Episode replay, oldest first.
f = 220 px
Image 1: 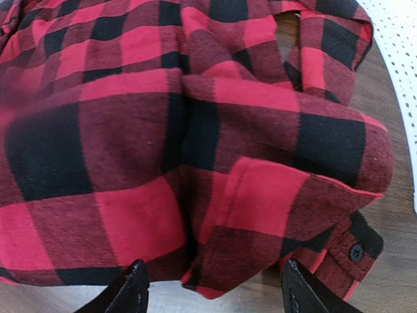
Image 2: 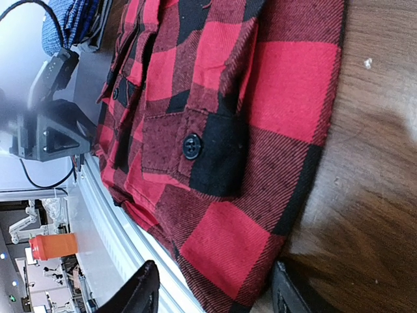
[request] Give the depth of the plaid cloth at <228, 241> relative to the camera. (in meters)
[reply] 0.098 meters
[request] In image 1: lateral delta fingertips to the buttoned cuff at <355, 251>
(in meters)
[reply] right: 0.098 meters
